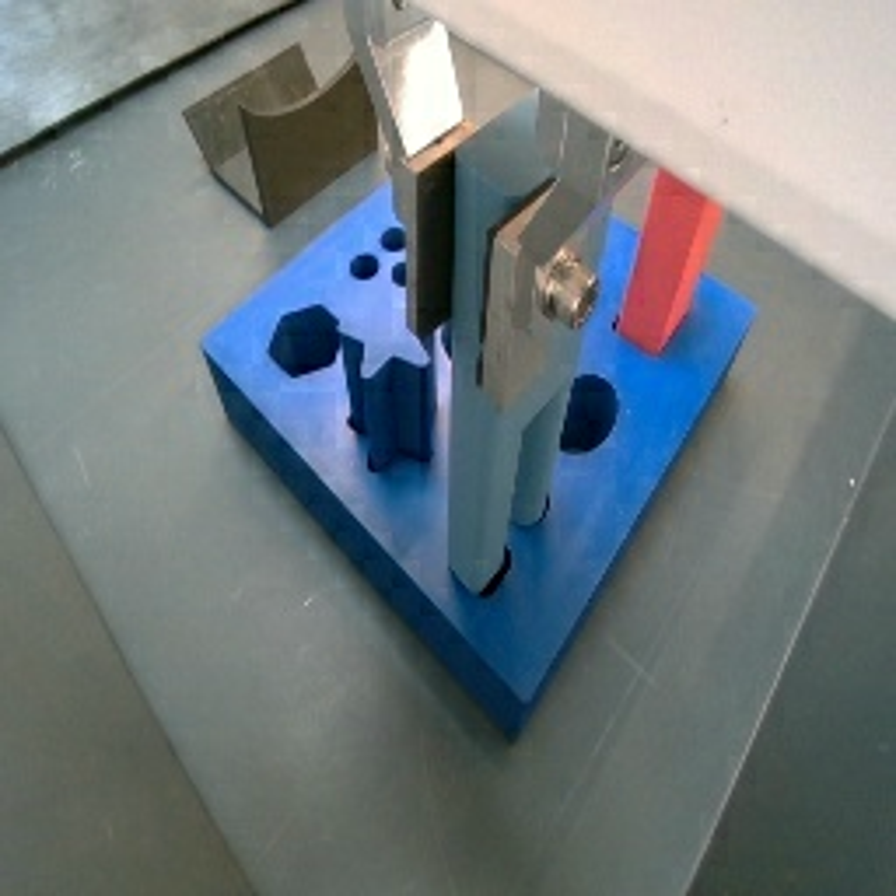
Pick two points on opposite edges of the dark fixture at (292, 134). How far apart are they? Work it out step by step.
True span ≈ 11.1 cm
Endpoints: (254, 72), (324, 185)
Apparent span = √((324 - 254)² + (185 - 72)²) = 133 px
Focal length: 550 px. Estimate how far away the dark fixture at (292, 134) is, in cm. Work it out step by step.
Distance from the camera = focal length × true span / apparent span = 550 × 11.1 / 133 = 45.9 cm
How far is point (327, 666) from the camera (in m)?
0.27
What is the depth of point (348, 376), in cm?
25.5
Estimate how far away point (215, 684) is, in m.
0.27
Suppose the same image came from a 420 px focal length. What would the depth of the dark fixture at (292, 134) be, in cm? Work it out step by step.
Distance from the camera = focal length × true span / apparent span = 420 × 11.1 / 133 = 35.1 cm
